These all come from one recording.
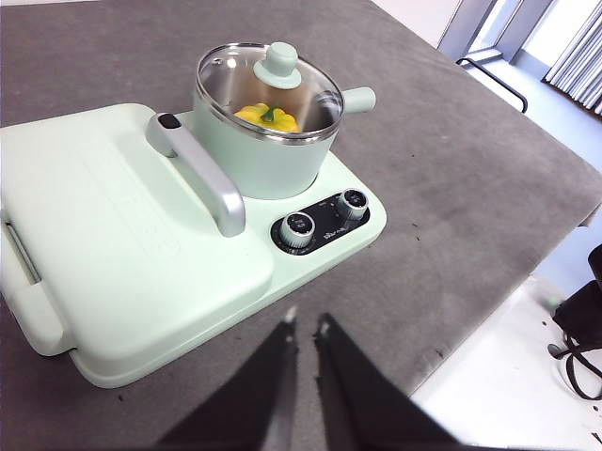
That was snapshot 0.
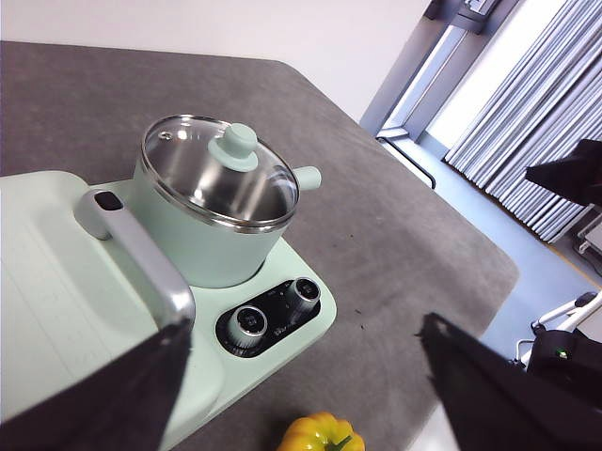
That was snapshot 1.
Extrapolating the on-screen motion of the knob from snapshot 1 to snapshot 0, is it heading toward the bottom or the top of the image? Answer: The top.
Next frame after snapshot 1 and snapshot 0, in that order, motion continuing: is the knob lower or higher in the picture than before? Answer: Higher.
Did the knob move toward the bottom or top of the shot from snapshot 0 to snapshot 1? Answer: Bottom.
